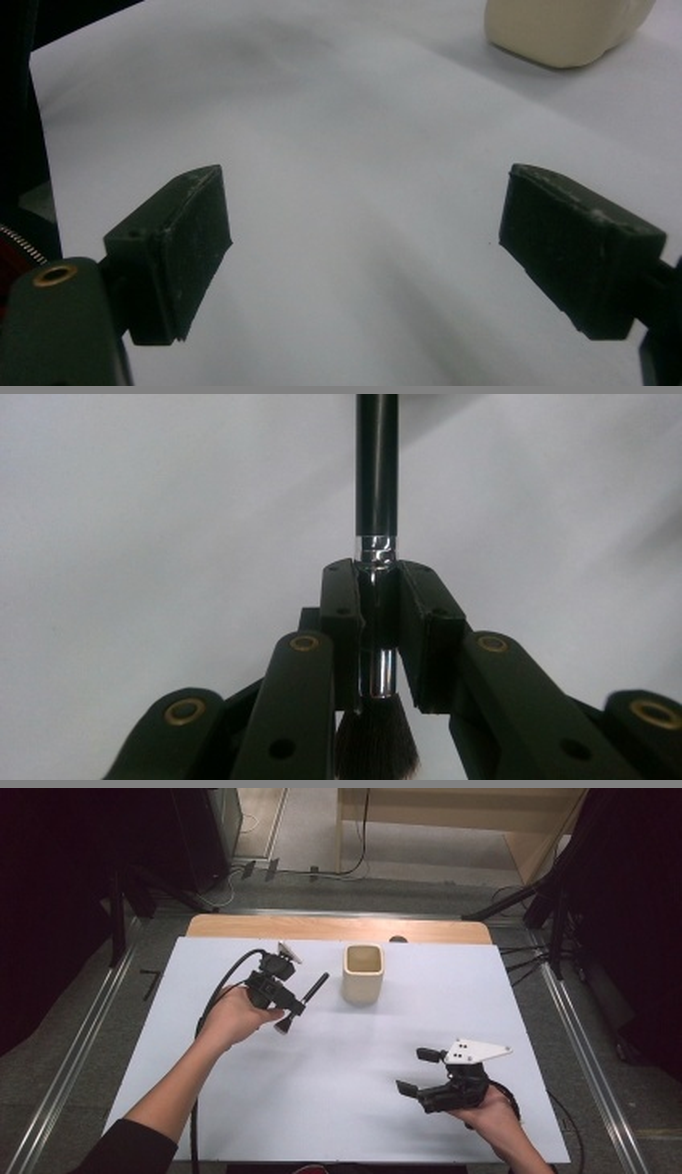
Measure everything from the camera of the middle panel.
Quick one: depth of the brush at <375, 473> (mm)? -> 81 mm
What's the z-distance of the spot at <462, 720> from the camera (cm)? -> 7.2 cm
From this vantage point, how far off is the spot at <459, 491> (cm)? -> 20.1 cm
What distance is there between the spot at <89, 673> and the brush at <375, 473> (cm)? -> 15.9 cm
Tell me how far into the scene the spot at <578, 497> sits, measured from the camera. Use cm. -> 21.9 cm
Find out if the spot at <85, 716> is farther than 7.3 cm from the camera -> yes
